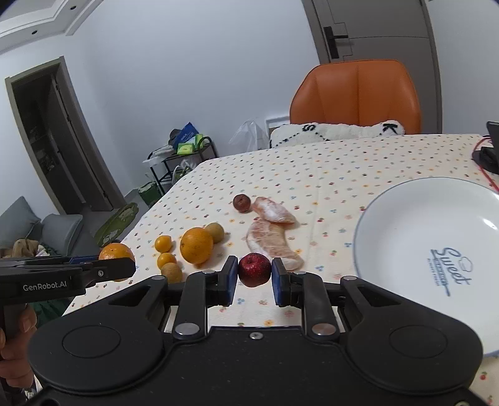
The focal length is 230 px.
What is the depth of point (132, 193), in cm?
261.2
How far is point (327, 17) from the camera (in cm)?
111.0
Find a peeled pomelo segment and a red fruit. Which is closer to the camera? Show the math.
Peeled pomelo segment: pixel (265, 239), depth ~ 25.2 cm
Red fruit: pixel (253, 272), depth ~ 12.7 cm
Compare the depths: 12.7 < 25.2
Closer to the camera: red fruit
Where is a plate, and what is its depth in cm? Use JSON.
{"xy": [427, 239], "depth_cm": 19.0}
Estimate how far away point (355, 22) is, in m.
1.073
